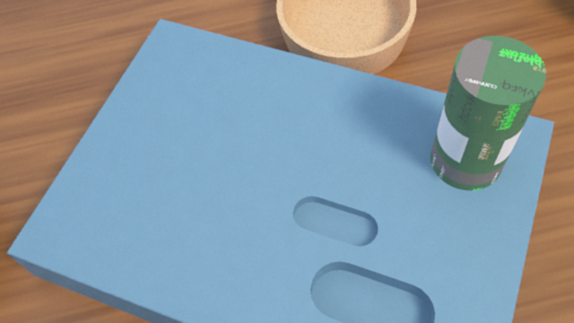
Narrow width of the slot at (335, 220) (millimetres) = 17
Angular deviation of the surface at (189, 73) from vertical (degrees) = 90
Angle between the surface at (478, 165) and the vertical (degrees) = 0
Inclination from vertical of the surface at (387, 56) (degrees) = 9
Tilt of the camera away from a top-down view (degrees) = 31
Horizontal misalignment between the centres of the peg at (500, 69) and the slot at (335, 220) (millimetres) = 68
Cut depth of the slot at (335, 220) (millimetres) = 6
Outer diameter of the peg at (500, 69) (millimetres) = 33
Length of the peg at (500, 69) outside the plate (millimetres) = 66
